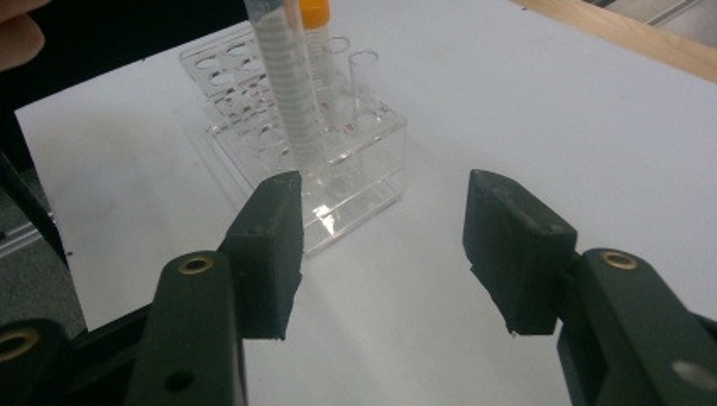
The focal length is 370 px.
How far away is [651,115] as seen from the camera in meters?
0.298

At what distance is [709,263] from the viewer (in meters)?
0.219

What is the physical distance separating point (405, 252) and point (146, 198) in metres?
0.197

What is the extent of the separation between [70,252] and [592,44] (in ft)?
1.587

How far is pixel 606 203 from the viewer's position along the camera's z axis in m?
0.249

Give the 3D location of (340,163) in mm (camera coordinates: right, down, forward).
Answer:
(-9, -21, 194)

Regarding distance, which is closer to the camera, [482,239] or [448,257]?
[482,239]

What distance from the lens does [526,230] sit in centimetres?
7.6

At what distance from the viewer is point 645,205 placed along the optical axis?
0.246 meters

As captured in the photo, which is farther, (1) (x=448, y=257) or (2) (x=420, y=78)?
(2) (x=420, y=78)

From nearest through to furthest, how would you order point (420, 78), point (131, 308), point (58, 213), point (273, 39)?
point (273, 39) < point (131, 308) < point (58, 213) < point (420, 78)

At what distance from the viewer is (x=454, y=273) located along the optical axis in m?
0.225

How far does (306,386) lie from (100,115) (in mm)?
313

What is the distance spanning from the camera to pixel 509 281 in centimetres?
8.3

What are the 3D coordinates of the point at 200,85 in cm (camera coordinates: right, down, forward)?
(-10.5, -7.8, 24.3)

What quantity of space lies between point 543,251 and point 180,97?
1.180 feet

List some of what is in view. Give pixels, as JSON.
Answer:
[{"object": "clear rack", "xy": [327, 170]}, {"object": "orange cap", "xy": [317, 12]}]

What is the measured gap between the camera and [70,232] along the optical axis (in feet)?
0.857
